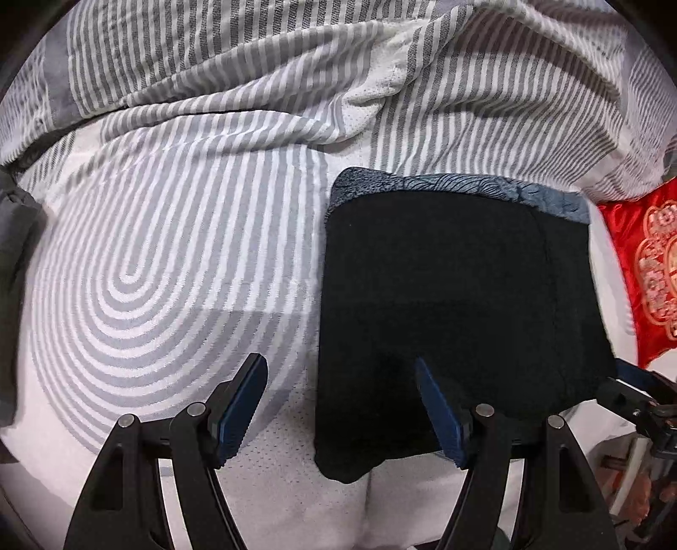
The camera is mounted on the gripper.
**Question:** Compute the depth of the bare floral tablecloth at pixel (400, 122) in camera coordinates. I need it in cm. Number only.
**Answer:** Can't see any bare floral tablecloth.

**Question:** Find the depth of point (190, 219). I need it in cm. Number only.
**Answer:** 17.5

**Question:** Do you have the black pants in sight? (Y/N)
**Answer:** Y.

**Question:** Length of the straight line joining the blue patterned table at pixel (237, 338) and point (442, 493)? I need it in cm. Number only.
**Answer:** Not found.

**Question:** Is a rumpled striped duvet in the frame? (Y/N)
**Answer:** Y.

